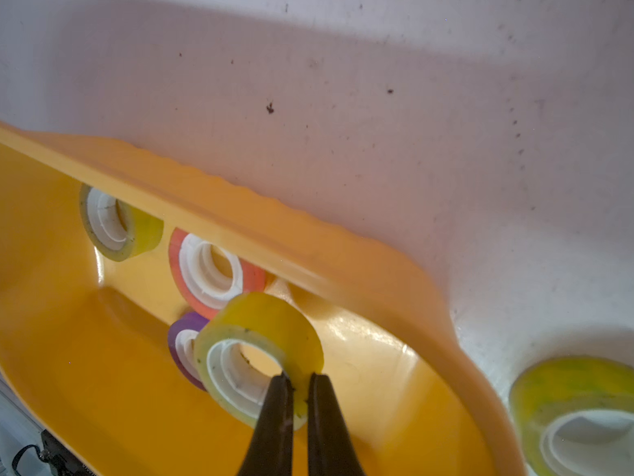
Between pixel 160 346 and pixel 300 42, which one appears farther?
pixel 160 346

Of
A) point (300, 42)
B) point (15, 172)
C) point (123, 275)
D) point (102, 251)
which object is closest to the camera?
point (300, 42)

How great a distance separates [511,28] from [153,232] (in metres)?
0.18

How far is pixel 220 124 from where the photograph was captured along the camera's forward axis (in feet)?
0.43

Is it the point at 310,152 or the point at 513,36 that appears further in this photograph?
the point at 310,152

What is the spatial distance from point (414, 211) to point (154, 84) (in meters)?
0.14

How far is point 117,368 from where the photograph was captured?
194mm

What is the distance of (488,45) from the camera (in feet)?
0.29

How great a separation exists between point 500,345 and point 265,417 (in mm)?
98

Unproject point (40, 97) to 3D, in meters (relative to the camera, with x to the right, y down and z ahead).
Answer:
(-0.183, -0.087, 0.173)

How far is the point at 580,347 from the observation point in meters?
0.10

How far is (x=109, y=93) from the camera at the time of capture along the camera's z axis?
5.94 inches

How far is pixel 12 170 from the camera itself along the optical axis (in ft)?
0.44

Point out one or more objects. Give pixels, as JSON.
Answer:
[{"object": "transparent tape", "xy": [266, 325]}]

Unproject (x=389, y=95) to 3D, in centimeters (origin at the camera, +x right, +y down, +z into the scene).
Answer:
(2.7, -4.9, 10.2)

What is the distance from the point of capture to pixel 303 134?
0.386 ft

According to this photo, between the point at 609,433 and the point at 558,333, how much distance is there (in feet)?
0.14

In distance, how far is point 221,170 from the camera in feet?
0.45
